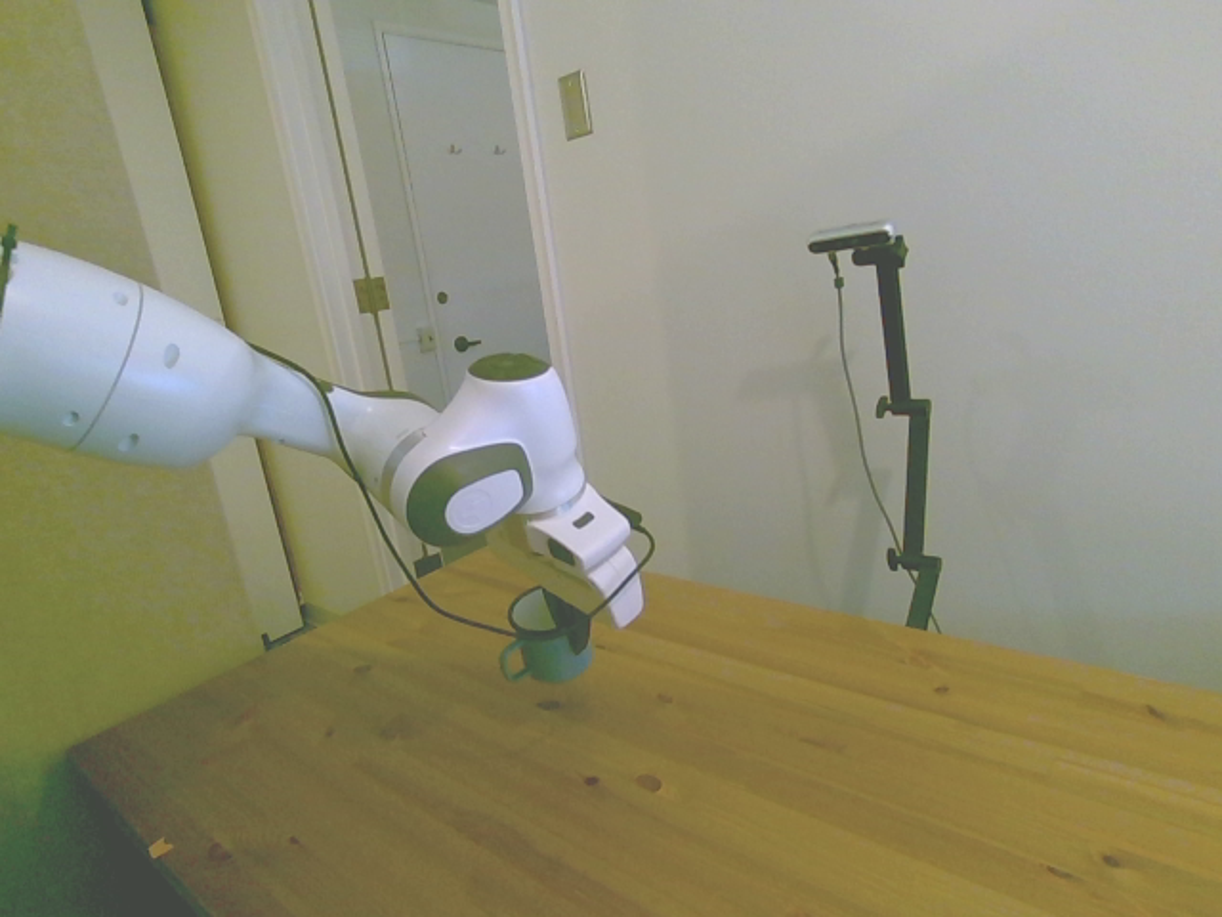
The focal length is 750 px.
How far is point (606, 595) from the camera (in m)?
0.675
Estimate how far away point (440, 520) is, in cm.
59.2
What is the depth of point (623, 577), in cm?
68.2
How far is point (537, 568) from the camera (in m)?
0.760
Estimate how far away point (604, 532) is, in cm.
67.3
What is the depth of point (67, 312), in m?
0.398
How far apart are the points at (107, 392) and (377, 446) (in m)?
0.240
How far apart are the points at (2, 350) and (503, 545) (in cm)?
47.8
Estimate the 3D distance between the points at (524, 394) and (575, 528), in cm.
13.5
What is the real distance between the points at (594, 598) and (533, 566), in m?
0.090
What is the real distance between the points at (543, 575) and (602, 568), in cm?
10.8
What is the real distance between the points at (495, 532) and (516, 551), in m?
0.033
